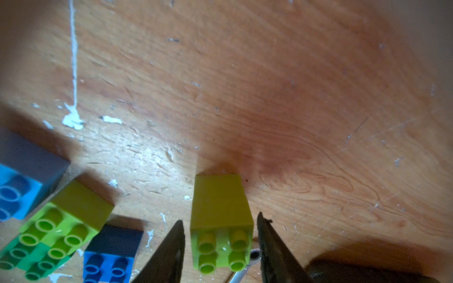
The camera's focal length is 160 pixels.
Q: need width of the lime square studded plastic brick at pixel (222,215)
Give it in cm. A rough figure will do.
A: 3
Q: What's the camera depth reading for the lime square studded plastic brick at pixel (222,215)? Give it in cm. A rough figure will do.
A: 8
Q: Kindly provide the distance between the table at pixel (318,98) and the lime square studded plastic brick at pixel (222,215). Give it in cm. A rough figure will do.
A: 8
